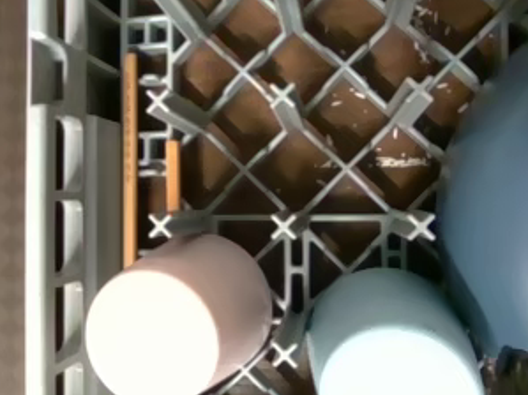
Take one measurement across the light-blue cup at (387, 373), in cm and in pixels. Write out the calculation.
Actual span ~ 5.8 cm
Opposite edges: (317, 389), (476, 355)
Span in pixels = sqrt((476 - 317)**2 + (389 - 355)**2) = 163 px
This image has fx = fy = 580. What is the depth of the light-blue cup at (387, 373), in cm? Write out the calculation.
Depth = focal length * actual span / span in pixels = 580 * 5.8 / 163 = 20.6 cm
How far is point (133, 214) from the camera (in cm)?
31.7
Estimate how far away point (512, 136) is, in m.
0.215
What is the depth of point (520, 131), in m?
0.213
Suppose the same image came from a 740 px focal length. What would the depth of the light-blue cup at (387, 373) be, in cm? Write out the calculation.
Depth = focal length * actual span / span in pixels = 740 * 5.8 / 163 = 26.3 cm
